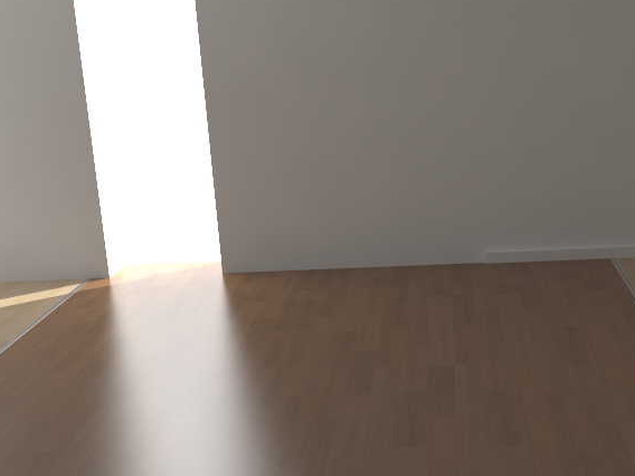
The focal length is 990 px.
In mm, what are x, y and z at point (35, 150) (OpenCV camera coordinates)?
(-1674, -522, 5779)

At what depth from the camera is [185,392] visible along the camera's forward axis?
3989 millimetres

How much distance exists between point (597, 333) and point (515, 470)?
136cm

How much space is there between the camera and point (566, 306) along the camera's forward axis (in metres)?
4.75

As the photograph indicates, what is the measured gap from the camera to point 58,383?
4.18 meters

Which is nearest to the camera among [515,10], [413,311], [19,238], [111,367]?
[111,367]

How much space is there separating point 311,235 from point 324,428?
2254 mm

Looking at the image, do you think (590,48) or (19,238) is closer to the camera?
(590,48)

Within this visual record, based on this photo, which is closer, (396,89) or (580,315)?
(580,315)

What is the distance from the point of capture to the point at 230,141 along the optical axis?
18.5ft

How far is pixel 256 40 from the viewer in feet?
18.0

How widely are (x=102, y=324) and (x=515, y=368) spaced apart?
2.12 m

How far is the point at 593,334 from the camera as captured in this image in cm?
435

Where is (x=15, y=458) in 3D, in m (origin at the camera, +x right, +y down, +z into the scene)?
(-1.08, 0.79, 3.47)

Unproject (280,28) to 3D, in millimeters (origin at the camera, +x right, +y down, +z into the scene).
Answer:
(-208, -1145, 5451)

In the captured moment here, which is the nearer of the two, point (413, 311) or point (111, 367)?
point (111, 367)

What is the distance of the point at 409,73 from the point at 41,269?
249 cm

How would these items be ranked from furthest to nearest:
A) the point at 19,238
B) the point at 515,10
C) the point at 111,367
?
1. the point at 19,238
2. the point at 515,10
3. the point at 111,367

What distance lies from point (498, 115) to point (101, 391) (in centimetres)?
265

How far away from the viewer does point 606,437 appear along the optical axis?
3.36 metres

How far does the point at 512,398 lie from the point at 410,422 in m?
0.42

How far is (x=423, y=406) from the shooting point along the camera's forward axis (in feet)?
12.2

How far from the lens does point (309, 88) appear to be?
5.51 meters
